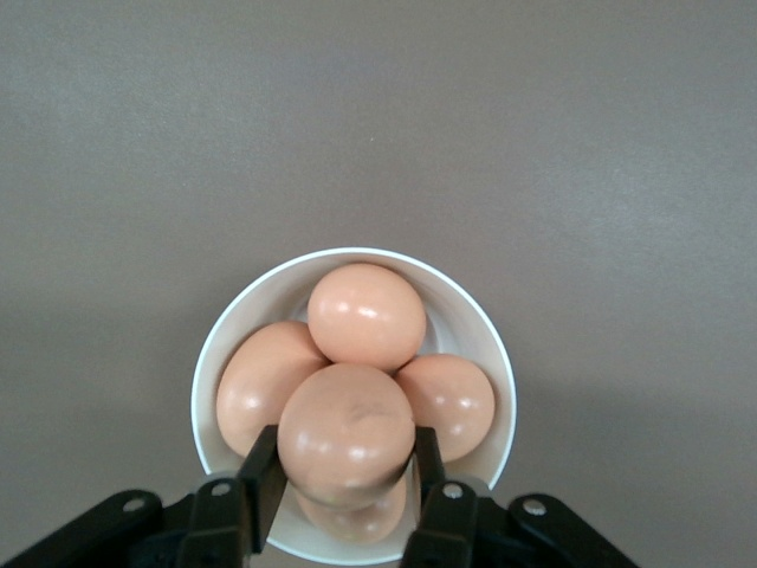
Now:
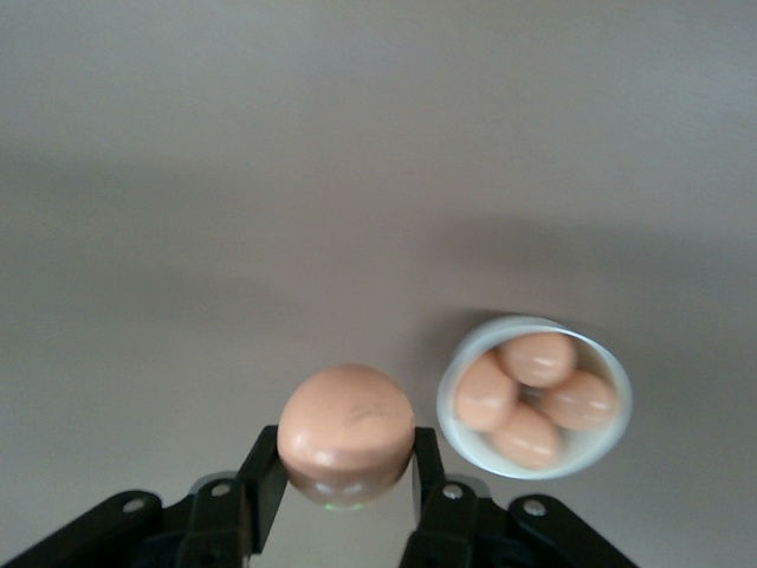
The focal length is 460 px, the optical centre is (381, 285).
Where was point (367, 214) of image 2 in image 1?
[102, 96]
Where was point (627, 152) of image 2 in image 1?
[480, 30]
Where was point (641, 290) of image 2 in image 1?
[519, 239]
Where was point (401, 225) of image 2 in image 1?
[155, 116]
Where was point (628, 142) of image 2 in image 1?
[480, 17]
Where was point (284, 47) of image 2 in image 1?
out of view
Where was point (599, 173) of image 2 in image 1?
[443, 57]
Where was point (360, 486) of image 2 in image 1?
moved
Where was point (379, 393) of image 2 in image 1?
moved
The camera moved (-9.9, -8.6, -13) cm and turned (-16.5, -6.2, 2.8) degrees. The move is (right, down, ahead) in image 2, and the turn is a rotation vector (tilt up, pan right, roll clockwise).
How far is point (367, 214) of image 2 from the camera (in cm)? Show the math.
Match in image 1: (102, 96)
Lens distortion: small
Without the rotation = (102, 96) rotated by (16.5, 6.2, -2.8) degrees = (113, -50)
Parallax in y = -50 − 214 = -264 px
Pixels from centre = -50 − 285 = -335 px
Depth = (focal length × move down − pixels from centre × move ahead) ÷ parallax = (460 × (-8.6) − (-335) × (-13)) ÷ (-264) = (-3956 − 4355) ÷ (-264) = -8311 ÷ (-264) = 31.5 cm
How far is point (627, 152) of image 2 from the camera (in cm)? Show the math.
Match in image 1: (480, 30)
Lens distortion: small
Without the rotation = (480, 30) rotated by (16.5, 6.2, -2.8) degrees = (546, -205)
Parallax in y = -205 − 152 = -357 px
Pixels from centre = -205 − 285 = -490 px
Depth = (focal length × move down − pixels from centre × move ahead) ÷ parallax = (460 × (-8.6) − (-490) × (-13)) ÷ (-357) = (-3956 − 6370) ÷ (-357) = -10326 ÷ (-357) = 28.9 cm
